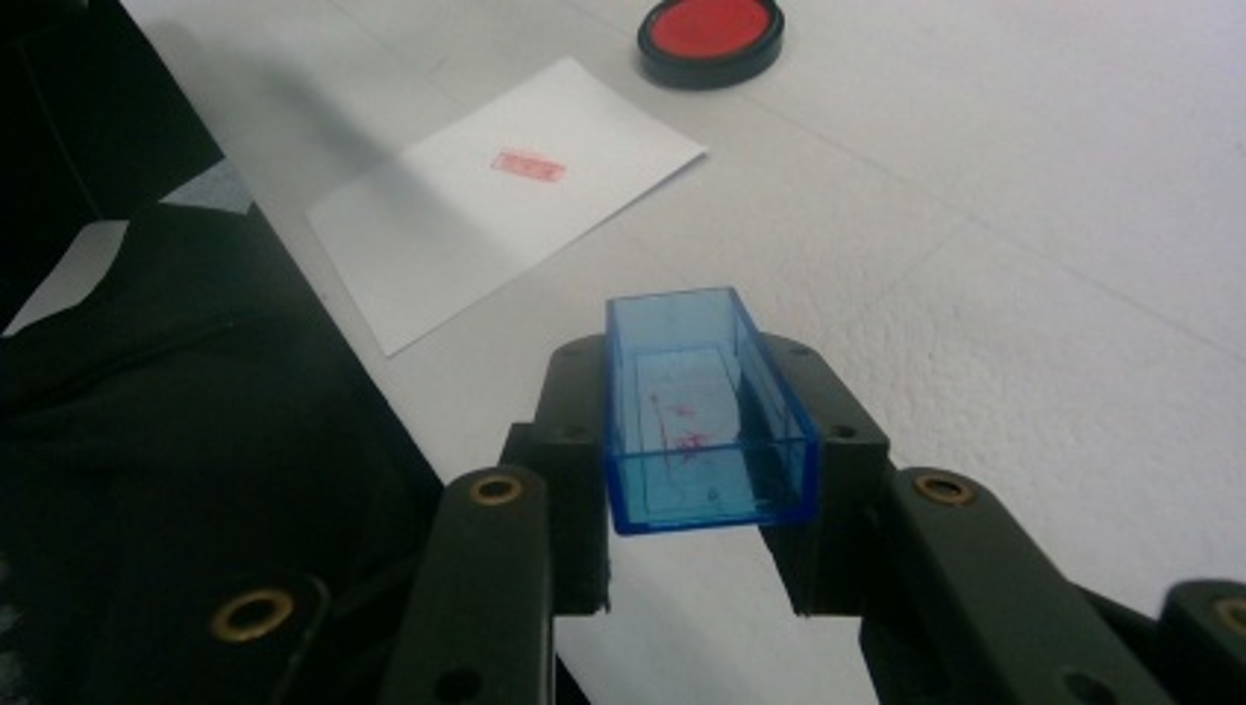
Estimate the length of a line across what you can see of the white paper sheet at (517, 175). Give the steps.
Real span ≈ 14.9 cm
Edge pixels: (347, 283), (630, 104)
Apparent span = √((630 - 347)² + (283 - 104)²) = 335 px
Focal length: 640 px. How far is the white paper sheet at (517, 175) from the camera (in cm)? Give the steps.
Distance from the camera = focal length · real span / apparent span = 640 · 14.9 / 335 = 28.5 cm
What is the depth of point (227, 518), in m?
0.217
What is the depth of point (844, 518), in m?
0.075
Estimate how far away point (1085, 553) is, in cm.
16.2
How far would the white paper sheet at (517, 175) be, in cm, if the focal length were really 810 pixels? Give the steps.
Distance from the camera = focal length · real span / apparent span = 810 · 14.9 / 335 = 36.0 cm
